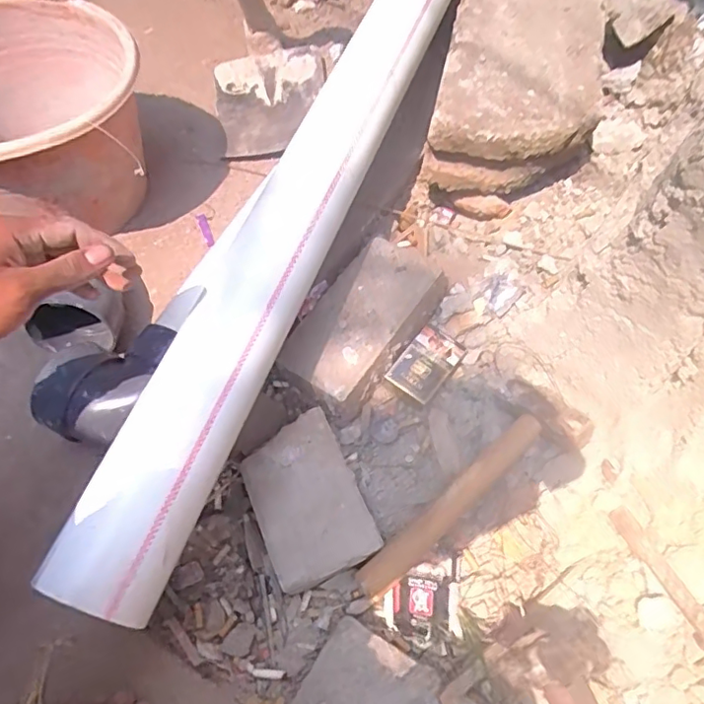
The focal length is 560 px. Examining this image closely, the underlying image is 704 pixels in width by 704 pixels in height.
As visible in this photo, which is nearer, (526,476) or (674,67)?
(526,476)

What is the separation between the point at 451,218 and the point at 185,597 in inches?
22.63

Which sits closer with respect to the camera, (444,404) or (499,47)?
(444,404)

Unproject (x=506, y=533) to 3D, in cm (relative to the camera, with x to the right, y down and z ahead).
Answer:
(15.6, 18.4, 57.0)

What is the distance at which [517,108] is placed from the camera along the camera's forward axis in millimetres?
659

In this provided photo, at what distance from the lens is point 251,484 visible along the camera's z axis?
593 mm

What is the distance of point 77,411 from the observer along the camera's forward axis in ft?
1.721

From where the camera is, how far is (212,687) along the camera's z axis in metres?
0.504

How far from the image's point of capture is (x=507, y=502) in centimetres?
59.2

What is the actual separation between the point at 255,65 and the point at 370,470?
0.625m

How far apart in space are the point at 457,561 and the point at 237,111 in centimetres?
68.3

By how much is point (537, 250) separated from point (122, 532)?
1.816ft

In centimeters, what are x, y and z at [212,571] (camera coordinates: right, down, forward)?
(-14.1, 22.1, 57.0)

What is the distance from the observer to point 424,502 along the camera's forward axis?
596 millimetres

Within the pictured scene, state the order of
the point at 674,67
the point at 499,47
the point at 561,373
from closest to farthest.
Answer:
1. the point at 561,373
2. the point at 499,47
3. the point at 674,67

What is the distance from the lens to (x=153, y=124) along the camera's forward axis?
802 mm

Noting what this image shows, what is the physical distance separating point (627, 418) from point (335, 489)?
1.016ft

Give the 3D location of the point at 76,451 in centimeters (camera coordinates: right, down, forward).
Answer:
(-30.2, 10.9, 61.8)

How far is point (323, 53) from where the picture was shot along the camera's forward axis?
86.2cm

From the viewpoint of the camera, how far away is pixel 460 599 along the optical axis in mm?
559

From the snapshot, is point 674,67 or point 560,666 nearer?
point 560,666

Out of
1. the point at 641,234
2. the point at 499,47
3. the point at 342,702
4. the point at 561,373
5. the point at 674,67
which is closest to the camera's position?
the point at 641,234

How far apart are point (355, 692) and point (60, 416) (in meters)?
0.364
